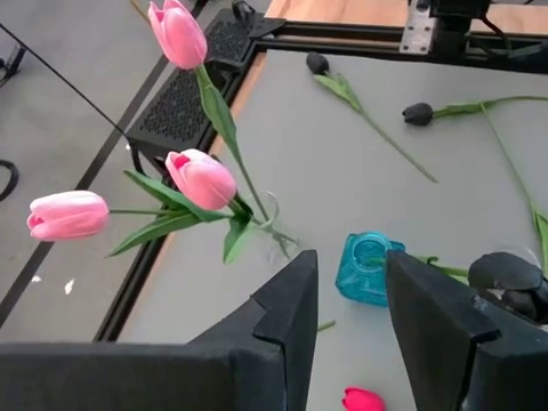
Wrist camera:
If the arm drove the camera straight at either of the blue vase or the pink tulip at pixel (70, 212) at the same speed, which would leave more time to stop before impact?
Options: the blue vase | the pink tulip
the blue vase
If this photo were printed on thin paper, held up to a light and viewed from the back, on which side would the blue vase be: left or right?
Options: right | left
left
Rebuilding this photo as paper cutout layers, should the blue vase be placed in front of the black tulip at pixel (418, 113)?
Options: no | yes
yes
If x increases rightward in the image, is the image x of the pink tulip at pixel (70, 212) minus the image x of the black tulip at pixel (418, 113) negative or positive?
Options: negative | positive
negative
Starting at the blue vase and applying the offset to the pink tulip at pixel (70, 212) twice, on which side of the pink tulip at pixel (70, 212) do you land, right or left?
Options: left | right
left
